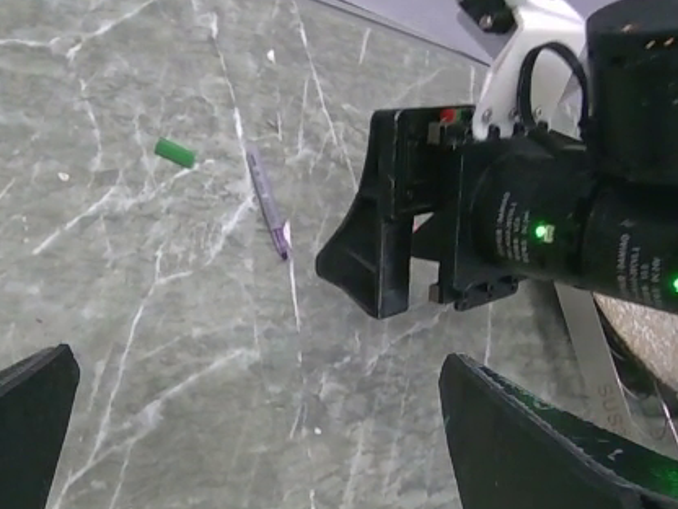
### Estimate the distance from the camera to pixel column 325, row 132. (Unit: centimeters)
About 60.4 cm.

### How far off is pixel column 201, row 260 from whoever took this picture? (Unit: centimeters)
46.9 cm.

### How far into the scene is pixel column 527, row 75, counting from the camera? (Unit: centimeters)
29.4 cm from the camera.

### What's the straight distance from pixel column 660, row 434 over to pixel column 325, row 132? (Unit: centimeters)
Approximately 43.9 cm.

### Which has the lower depth value, pixel column 660, row 434 or pixel column 26, row 211?
Pixel column 26, row 211 is closest.

### Between pixel column 475, row 495 and pixel column 108, row 95, which is at greater depth?
Pixel column 108, row 95 lies farther out.

